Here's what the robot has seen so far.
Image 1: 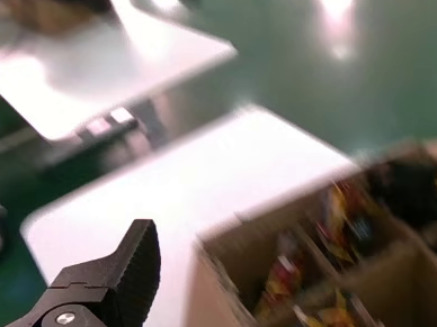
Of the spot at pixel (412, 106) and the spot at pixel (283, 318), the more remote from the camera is the spot at pixel (412, 106).
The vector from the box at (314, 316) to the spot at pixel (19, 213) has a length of 2.20 m.
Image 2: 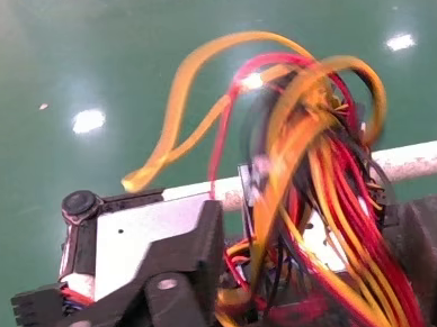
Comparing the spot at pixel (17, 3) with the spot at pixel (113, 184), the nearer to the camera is the spot at pixel (113, 184).
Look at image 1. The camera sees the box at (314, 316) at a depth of 0.38 m.
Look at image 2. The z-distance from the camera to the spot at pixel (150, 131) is 2.07 m.
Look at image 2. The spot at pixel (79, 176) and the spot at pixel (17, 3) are 1.86 m apart.
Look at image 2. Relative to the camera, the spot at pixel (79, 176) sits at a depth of 1.92 m.
